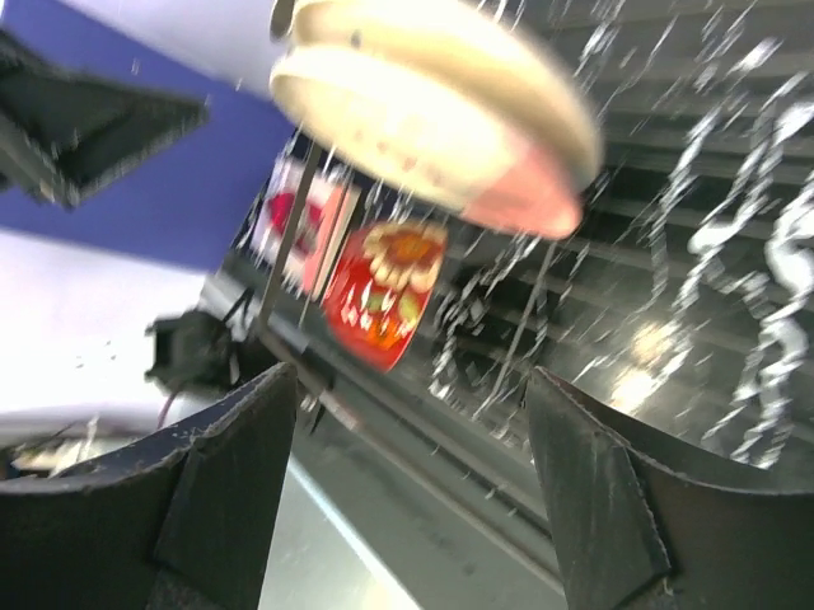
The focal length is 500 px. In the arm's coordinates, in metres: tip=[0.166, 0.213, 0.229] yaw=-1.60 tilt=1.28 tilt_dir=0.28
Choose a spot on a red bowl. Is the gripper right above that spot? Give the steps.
Red bowl: at (386, 276)
Where the gripper would land: (668, 411)
Offset right in the picture: about -0.125 m
Offset up in the picture: about 0.089 m
Picture right, in the arm's axes = (cos(yaw), sin(yaw)) = (cos(-1.60), sin(-1.60)) = (-0.029, -1.000)
Picture up, in the arm's axes = (-sin(yaw), cos(yaw)) = (1.000, -0.029)
Move = offset right * picture right + offset up * picture up = -0.125 * (-0.029, -1.000) + 0.089 * (1.000, -0.029) = (0.093, 0.122) m
Target = tip + move = (0.166, 0.213) + (0.093, 0.122) = (0.259, 0.335) m
Length of the move = sqrt(0.093^2 + 0.122^2) = 0.153 m
Lined up (within 0.02 m)? 0.153 >= 0.02, so no
